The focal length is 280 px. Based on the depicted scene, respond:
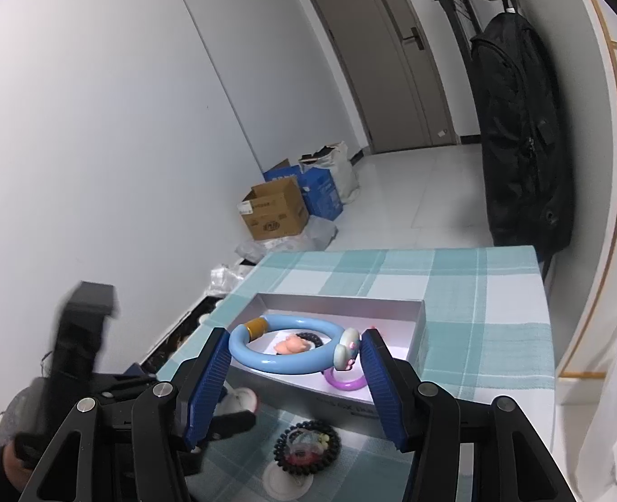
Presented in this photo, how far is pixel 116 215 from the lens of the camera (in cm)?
86.8

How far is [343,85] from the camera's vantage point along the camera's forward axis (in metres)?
2.208

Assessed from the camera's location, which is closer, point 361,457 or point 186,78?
point 361,457

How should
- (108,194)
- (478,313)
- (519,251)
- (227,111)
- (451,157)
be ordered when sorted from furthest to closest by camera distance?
1. (451,157)
2. (227,111)
3. (108,194)
4. (519,251)
5. (478,313)

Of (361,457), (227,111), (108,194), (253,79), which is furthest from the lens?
(253,79)

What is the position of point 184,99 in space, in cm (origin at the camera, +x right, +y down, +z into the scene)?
(-56.4, -70.9, 105.8)

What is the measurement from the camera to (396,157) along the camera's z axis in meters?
2.219

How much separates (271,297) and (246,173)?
1224mm

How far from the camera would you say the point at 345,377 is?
23.8 centimetres

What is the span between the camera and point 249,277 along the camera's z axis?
1.529ft

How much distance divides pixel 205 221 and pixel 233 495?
1.179 metres

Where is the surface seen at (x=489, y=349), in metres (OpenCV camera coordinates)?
(0.164, 0.085, 0.200)

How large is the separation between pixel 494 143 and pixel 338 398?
43.2cm

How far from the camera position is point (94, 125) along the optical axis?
745 millimetres

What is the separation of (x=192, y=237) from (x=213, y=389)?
46.20 inches

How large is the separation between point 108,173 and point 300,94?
4.710ft

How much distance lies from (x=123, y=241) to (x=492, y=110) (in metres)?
1.162

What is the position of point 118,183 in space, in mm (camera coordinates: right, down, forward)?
(-724, -266, 865)

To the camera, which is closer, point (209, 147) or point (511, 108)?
point (511, 108)

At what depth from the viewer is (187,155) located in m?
1.109

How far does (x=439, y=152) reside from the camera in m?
2.039

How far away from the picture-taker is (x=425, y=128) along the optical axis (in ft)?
7.024

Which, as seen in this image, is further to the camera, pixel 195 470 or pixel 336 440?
pixel 336 440
